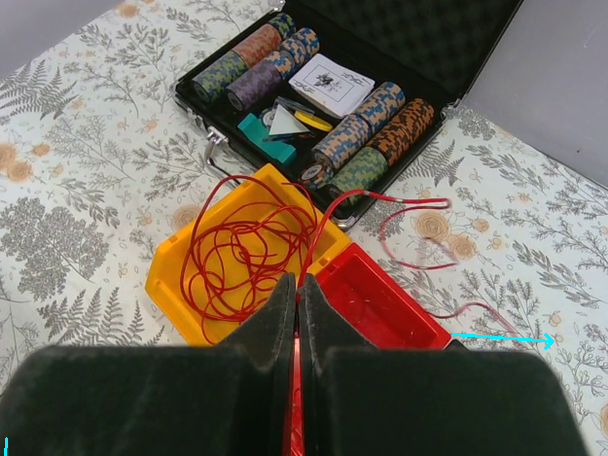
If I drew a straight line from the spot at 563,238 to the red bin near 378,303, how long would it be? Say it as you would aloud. ten inches
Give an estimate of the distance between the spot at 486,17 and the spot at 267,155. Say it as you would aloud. eleven inches
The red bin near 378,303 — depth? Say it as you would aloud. fifteen inches
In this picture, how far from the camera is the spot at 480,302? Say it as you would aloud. sixteen inches
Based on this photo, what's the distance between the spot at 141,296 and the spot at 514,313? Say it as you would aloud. sixteen inches
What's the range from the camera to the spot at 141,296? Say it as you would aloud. seventeen inches
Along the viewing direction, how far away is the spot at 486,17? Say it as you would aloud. sixteen inches
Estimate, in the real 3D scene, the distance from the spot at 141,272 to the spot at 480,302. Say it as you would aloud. fifteen inches
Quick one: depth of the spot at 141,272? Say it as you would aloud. seventeen inches
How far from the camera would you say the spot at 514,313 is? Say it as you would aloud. sixteen inches
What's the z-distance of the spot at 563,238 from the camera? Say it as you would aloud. seventeen inches
